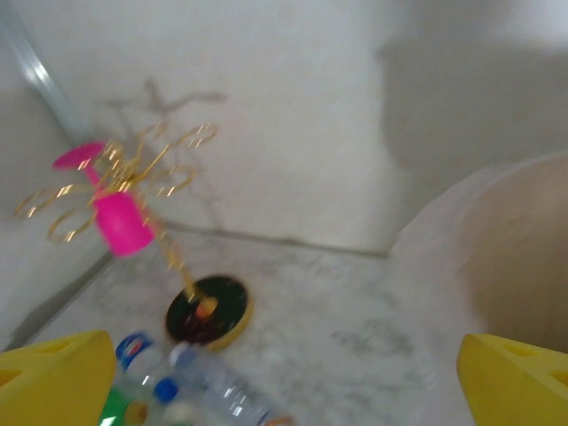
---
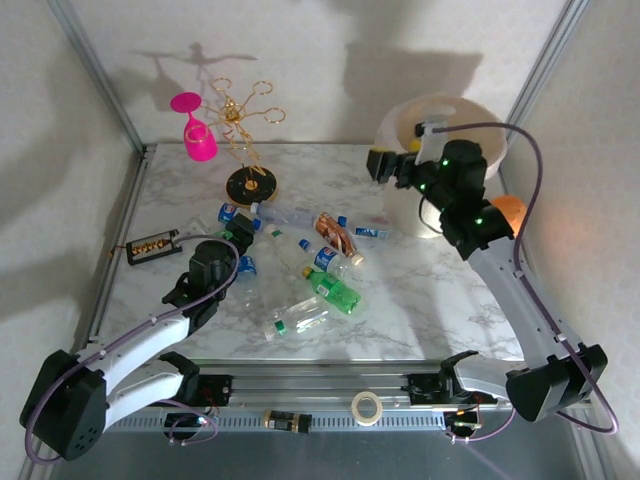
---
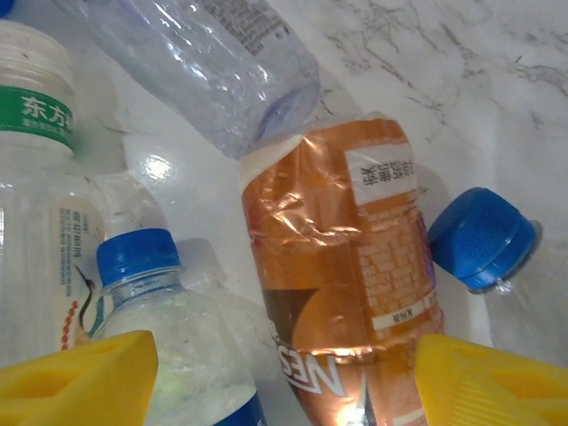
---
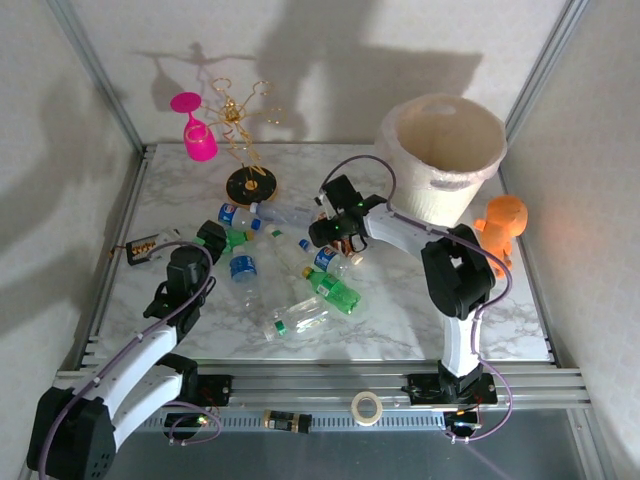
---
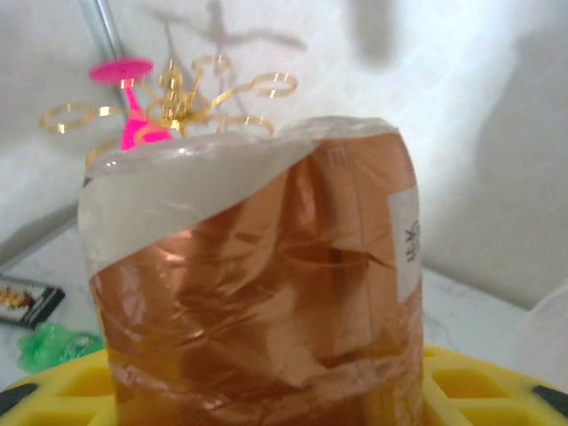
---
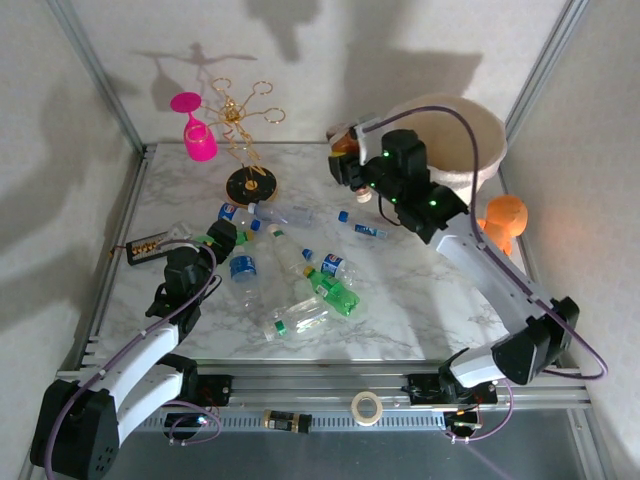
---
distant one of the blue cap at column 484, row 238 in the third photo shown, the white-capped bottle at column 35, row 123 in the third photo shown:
The white-capped bottle.
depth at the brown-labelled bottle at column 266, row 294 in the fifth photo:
2.1 inches.
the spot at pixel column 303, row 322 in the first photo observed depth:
21.7 inches.
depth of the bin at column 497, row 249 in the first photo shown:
10.5 inches.
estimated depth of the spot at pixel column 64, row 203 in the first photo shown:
30.2 inches.
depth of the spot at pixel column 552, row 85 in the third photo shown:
5.7 inches.
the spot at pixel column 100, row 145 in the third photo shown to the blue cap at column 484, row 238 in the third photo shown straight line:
6.6 inches.
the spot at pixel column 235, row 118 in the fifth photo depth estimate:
23.8 inches.
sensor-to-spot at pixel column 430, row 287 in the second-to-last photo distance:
21.2 inches.
